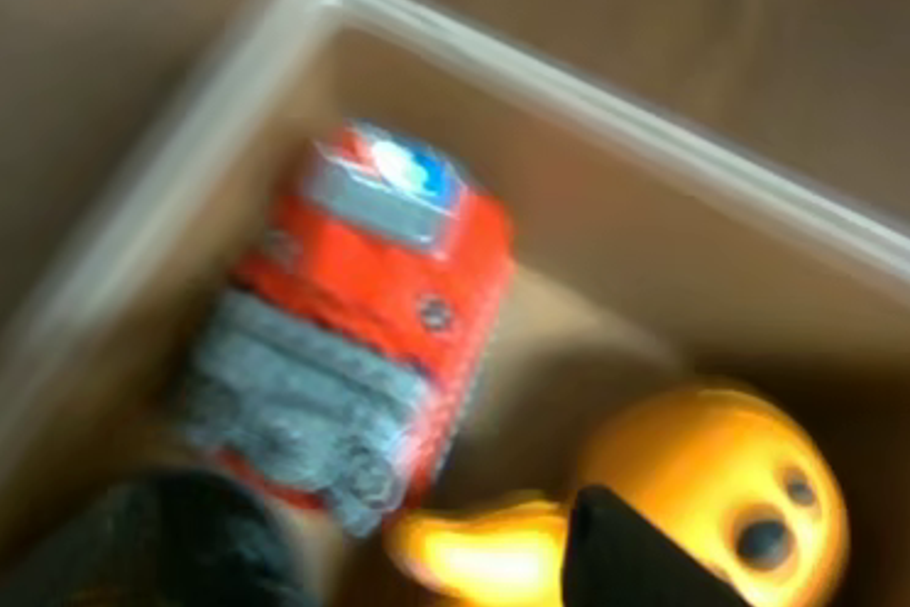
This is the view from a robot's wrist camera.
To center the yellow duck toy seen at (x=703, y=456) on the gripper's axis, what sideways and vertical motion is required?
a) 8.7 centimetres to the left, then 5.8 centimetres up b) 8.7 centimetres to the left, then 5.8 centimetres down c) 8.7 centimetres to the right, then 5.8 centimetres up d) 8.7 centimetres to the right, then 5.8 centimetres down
d
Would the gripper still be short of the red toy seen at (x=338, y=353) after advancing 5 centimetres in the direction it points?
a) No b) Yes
b
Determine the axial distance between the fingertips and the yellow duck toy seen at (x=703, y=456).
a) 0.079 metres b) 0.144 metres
a
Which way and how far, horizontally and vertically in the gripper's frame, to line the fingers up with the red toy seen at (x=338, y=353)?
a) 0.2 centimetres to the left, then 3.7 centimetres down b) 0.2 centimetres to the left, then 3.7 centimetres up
a
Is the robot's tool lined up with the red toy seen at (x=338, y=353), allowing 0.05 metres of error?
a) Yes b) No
a
